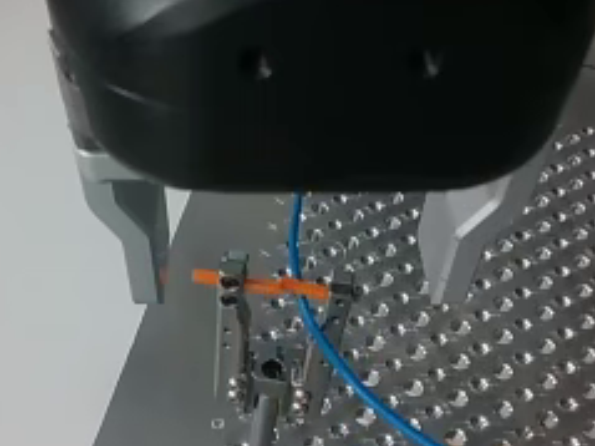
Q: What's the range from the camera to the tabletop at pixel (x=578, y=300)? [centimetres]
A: Estimated at 39.7 centimetres.
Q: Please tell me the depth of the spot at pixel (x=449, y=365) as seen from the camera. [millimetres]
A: 362 millimetres from the camera.
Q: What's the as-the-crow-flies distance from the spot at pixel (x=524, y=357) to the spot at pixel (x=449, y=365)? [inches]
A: ~1.5 inches
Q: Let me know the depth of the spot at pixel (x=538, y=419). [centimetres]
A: 35.1 centimetres from the camera.
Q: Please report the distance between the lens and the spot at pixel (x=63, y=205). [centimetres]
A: It's 42.8 centimetres away.
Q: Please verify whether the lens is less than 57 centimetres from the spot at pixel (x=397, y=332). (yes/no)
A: Yes
